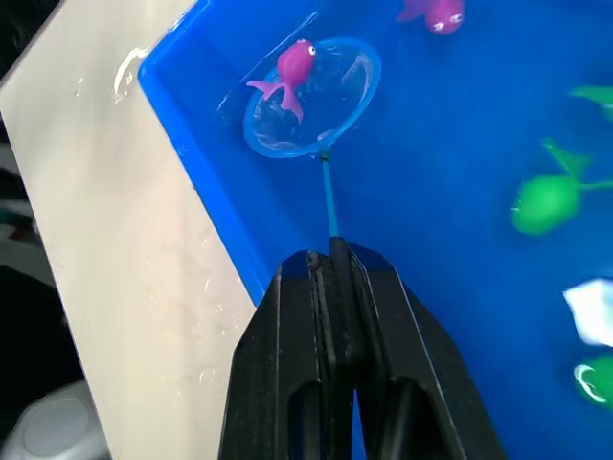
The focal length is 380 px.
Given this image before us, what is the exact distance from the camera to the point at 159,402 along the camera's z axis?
0.221 meters

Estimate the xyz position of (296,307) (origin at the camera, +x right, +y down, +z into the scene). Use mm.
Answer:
(-2, 14, 67)

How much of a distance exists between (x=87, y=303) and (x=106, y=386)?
0.068 meters

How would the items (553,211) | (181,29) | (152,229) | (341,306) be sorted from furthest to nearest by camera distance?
(152,229) → (181,29) → (553,211) → (341,306)

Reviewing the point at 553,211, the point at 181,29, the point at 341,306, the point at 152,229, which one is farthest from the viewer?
the point at 152,229

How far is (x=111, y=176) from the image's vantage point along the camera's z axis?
31.6 cm

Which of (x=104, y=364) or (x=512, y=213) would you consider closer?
(x=512, y=213)

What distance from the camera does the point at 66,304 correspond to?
288 mm

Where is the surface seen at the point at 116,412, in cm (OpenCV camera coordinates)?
(-11.9, 11.6, 23.1)

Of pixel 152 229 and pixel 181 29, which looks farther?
pixel 152 229

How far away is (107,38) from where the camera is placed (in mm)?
402

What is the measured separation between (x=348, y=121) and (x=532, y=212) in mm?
79

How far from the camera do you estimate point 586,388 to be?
0.121 m

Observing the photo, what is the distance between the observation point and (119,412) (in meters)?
0.231

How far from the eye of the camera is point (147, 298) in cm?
25.1

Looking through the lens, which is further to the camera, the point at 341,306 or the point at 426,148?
the point at 426,148

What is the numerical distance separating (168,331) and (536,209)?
8.29 inches

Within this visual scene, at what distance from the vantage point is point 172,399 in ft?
0.713

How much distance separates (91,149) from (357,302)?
0.360m

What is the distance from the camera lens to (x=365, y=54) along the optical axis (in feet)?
0.555

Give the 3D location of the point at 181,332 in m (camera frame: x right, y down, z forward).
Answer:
(-0.077, 0.065, 0.230)

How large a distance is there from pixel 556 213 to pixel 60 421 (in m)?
0.437

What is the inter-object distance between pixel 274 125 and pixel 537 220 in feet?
0.406
